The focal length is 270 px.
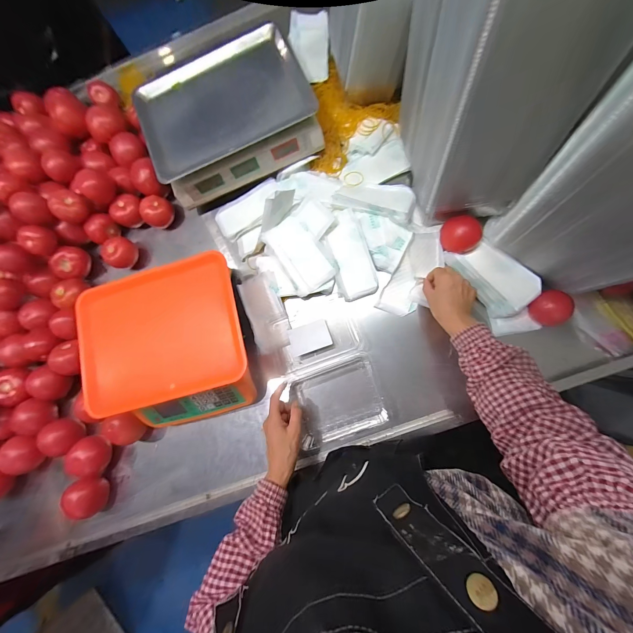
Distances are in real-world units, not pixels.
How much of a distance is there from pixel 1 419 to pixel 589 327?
115.0 cm

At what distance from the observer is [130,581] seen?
4.130 feet

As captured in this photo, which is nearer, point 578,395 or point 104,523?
point 104,523

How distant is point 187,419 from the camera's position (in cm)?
54.9

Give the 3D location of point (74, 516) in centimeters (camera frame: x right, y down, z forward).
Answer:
(-45.8, 37.8, 52.0)

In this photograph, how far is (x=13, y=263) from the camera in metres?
0.577

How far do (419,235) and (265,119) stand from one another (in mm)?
383

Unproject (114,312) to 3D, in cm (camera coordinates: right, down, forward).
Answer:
(-37.8, -0.7, 51.3)

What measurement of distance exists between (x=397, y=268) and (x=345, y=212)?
15.2 centimetres

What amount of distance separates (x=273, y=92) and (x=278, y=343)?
1.638 ft

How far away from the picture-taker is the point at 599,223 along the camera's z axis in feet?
1.000

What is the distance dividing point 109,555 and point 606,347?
6.279 feet

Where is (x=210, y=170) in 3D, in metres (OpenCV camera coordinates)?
(-0.213, -0.293, 0.551)

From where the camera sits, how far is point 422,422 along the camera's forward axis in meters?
0.508

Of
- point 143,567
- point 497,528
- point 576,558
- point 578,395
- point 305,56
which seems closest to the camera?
point 576,558

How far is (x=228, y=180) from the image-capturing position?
0.578m

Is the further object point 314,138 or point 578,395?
point 578,395

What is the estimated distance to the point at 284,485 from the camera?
0.426 metres

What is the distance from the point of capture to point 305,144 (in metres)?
0.569

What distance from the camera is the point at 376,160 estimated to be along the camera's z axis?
0.593m

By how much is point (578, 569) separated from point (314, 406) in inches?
16.27

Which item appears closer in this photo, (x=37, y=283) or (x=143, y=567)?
(x=37, y=283)

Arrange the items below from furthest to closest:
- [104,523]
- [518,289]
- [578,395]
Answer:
[578,395] > [104,523] > [518,289]
